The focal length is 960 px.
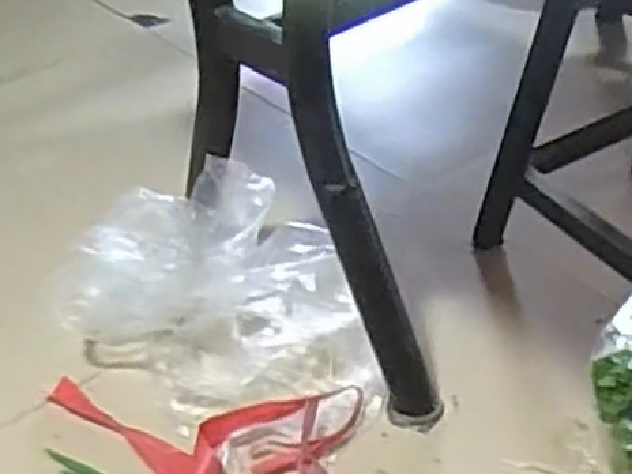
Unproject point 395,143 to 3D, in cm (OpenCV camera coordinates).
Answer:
(11.6, -13.6, 139.7)

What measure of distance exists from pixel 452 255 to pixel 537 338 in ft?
0.518

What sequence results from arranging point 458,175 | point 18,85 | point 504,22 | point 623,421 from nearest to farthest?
point 623,421
point 458,175
point 18,85
point 504,22

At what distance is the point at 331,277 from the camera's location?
1.061 m

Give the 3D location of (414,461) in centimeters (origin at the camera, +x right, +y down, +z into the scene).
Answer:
(10.2, 23.2, 98.7)

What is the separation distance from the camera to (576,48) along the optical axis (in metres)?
1.566

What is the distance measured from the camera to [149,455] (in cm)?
101.4

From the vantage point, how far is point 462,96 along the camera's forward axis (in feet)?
5.108

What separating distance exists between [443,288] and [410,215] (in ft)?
0.432

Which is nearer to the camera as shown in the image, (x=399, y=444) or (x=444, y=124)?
(x=399, y=444)

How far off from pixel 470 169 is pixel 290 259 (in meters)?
0.359

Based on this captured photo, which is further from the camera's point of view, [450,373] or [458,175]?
[458,175]

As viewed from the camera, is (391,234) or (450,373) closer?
(450,373)

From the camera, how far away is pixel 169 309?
1.133 meters

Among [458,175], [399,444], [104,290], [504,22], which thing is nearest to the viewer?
[399,444]

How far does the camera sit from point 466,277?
46.54 inches

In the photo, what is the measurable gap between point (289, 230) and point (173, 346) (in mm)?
194

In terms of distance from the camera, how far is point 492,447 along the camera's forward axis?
99.7 centimetres

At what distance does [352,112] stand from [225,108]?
1.504ft

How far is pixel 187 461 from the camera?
1.009 meters

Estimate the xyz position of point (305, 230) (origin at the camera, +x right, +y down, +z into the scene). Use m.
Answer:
(-0.012, -0.007, 1.120)

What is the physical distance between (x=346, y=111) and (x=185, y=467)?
68.1cm

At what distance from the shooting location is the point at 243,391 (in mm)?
1039
